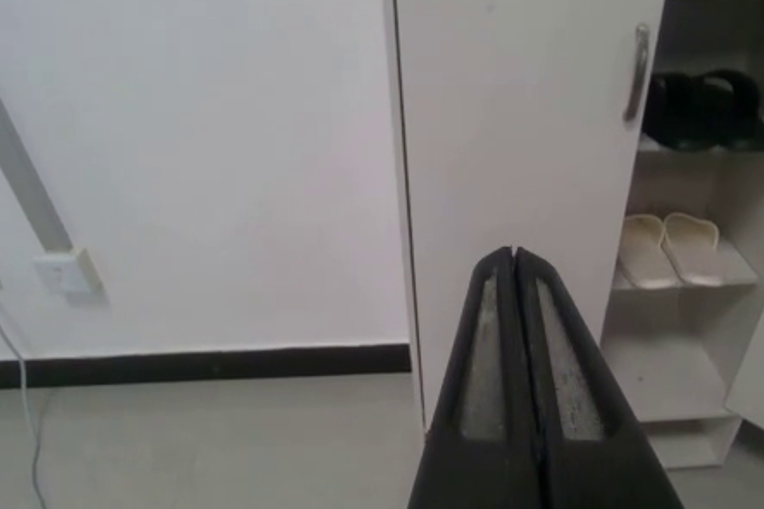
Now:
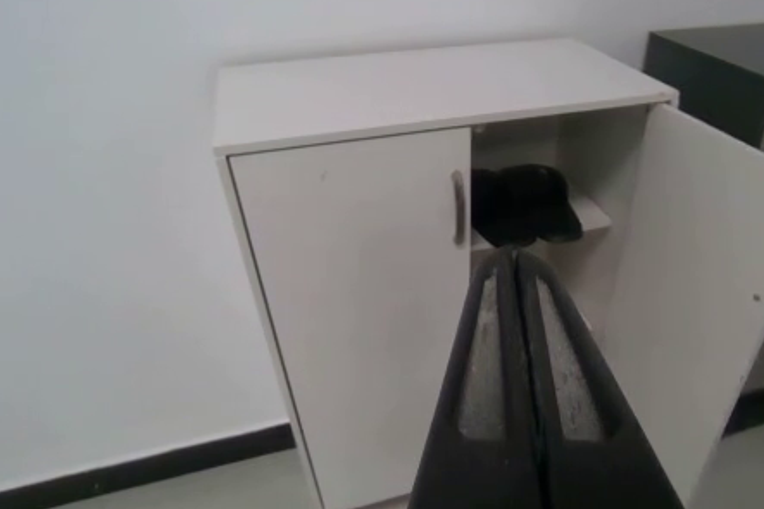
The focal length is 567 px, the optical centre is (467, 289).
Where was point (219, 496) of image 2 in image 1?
[325, 403]
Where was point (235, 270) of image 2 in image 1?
[377, 161]
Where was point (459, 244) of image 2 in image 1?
[629, 124]
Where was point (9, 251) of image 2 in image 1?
[177, 108]
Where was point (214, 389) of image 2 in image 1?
[337, 291]
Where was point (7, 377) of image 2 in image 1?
[157, 240]
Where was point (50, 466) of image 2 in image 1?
[180, 341]
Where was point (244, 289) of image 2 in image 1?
[382, 184]
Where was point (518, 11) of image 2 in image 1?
out of view
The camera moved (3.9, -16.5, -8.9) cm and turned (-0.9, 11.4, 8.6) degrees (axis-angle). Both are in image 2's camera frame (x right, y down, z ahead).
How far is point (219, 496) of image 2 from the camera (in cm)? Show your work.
In image 1: (325, 403)
Lens distortion: small
Without the rotation = (325, 403) rotated by (0.9, -11.4, -8.6) degrees = (218, 432)
Parallax in y = 432 - 496 = -64 px
Pixels from centre = 432 - 289 = 143 px
Depth = (focal length × move down - pixels from centre × move ahead) / parallax = (567 × (-16.5) - 143 × (-8.9)) / (-64) = (-9355.5 - (-1272.7)) / (-64) = -8082.8 / (-64) = 126.3 cm
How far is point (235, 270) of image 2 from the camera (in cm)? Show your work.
In image 1: (377, 161)
Lens distortion: small
Without the rotation = (377, 161) rotated by (0.9, -11.4, -8.6) degrees = (235, 169)
Parallax in y = 169 - 270 = -101 px
Pixels from centre = 169 - 289 = -120 px
Depth = (focal length × move down - pixels from centre × move ahead) / parallax = (567 × (-16.5) - (-120) × (-8.9)) / (-101) = (-9355.5 - 1068) / (-101) = -10423.5 / (-101) = 103.2 cm
